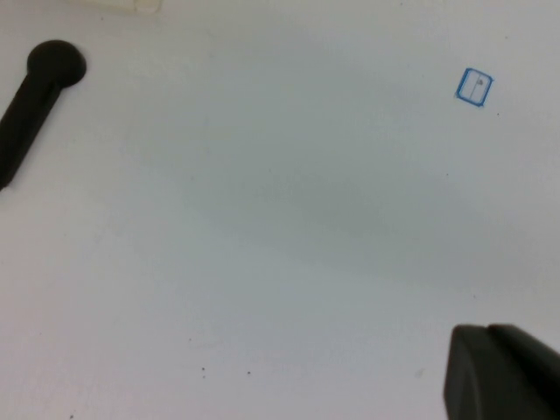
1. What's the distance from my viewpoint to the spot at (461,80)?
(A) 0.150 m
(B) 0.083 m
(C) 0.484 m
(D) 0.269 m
C
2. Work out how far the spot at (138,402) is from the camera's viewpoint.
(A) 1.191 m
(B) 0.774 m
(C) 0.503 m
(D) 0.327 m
D
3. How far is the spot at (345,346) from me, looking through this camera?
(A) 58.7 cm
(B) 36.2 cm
B
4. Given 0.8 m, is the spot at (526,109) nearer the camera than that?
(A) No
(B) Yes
B
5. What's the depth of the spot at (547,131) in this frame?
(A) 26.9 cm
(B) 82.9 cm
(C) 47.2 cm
C
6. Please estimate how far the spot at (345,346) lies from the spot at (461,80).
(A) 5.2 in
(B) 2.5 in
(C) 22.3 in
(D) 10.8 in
D
